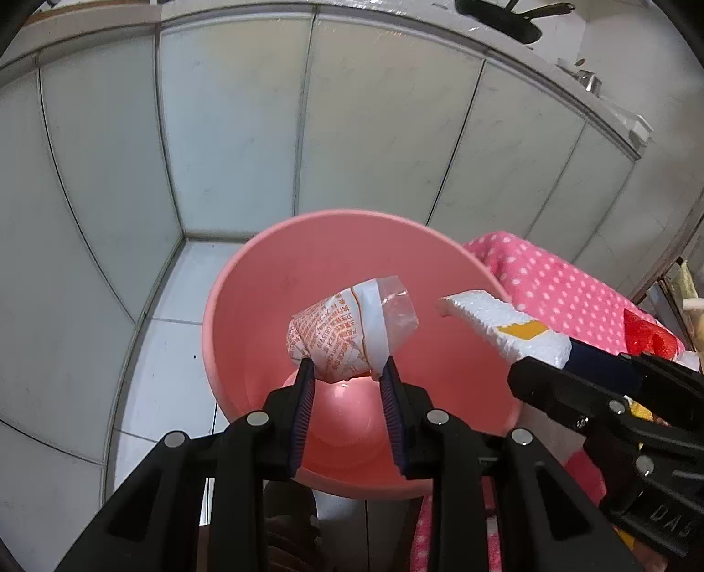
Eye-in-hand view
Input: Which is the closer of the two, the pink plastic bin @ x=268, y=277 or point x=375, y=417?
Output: the pink plastic bin @ x=268, y=277
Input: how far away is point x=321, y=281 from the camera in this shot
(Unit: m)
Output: about 0.276 meters
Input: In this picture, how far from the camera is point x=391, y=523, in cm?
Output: about 44.2 centimeters
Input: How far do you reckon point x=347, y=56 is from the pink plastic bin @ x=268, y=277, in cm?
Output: about 54.9 centimeters
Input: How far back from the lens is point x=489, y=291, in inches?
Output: about 8.4 inches
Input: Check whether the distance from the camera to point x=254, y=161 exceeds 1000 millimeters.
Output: no
